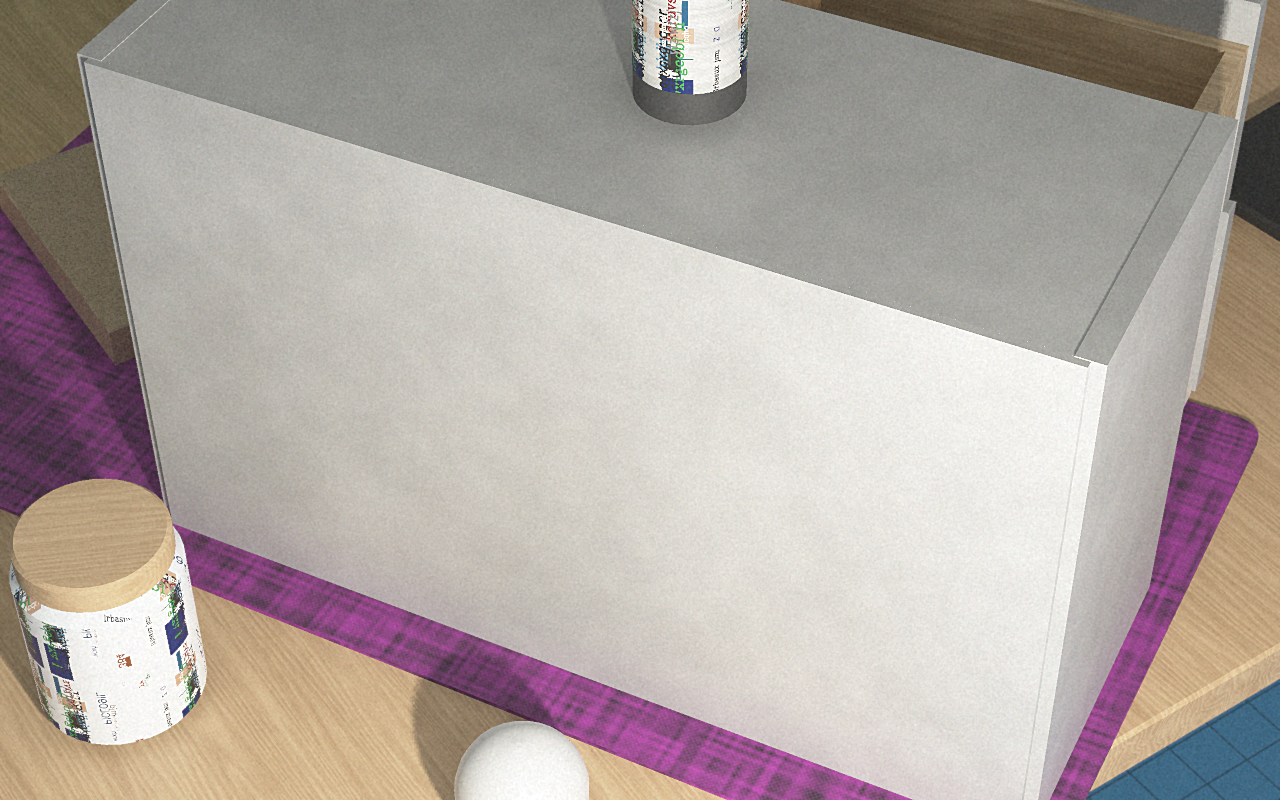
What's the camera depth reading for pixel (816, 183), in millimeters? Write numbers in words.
Nine hundred fifty-eight millimetres.
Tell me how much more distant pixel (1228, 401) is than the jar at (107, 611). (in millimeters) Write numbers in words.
Two hundred sixteen millimetres.
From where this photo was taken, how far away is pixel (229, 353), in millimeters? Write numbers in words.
One thousand ninety-nine millimetres.
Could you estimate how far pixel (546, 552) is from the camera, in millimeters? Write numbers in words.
One thousand eighty-five millimetres.
